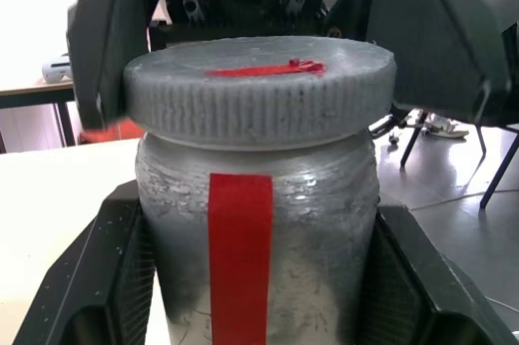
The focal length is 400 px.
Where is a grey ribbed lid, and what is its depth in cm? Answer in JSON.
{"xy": [183, 104], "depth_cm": 5.9}
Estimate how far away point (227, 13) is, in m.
0.13
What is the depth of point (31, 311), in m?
0.06
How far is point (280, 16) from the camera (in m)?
0.13
